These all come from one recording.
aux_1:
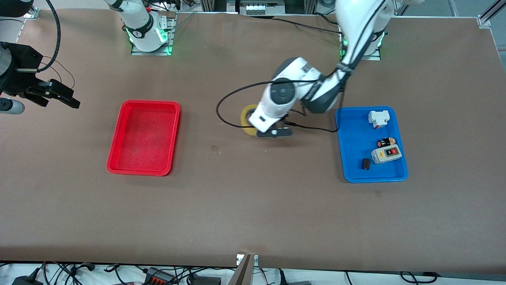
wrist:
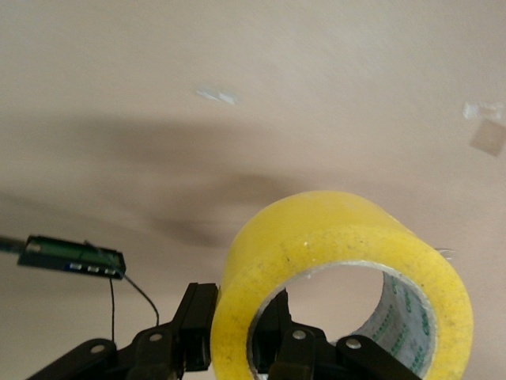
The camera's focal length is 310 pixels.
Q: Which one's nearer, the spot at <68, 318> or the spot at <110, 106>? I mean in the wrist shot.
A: spot at <110, 106>
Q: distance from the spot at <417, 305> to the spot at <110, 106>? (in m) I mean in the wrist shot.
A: 0.226
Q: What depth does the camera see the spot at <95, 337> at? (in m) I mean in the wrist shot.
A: 0.289
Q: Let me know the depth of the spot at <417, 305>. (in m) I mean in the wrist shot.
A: 0.118
